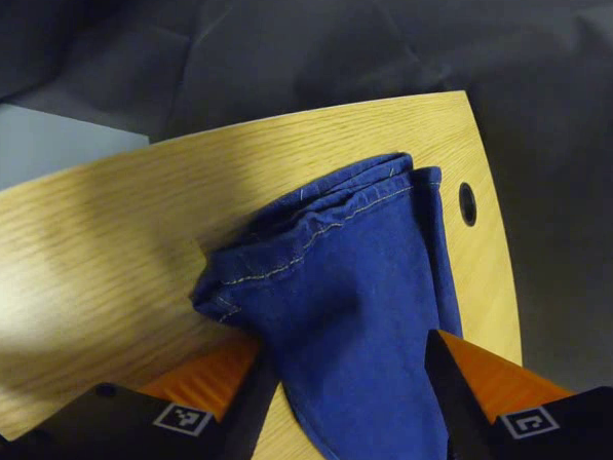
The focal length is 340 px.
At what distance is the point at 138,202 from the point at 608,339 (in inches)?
29.03

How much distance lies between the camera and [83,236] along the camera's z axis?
9.8cm

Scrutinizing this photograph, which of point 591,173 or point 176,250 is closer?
point 176,250

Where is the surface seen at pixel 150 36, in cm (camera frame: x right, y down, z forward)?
(-31.1, -38.9, 46.2)

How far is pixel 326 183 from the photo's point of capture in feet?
0.58

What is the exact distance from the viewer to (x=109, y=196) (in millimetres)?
105

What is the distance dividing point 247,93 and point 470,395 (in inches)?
25.42

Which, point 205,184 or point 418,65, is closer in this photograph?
point 205,184

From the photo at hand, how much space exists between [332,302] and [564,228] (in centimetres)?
44.5

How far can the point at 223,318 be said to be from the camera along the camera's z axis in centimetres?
13.1

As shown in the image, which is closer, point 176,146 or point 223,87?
point 176,146

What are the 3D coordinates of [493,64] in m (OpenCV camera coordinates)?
(0.251, -0.257, 0.343)

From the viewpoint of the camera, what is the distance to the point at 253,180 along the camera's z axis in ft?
0.49

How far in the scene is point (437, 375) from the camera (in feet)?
0.38

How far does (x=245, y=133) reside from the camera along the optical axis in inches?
5.83

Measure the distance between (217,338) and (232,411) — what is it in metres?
0.05

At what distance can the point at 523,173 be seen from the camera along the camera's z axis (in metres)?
0.41

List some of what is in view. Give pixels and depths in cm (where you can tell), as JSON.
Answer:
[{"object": "wooden tabletop", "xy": [59, 282]}, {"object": "jeans", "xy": [341, 302], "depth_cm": 17.2}]
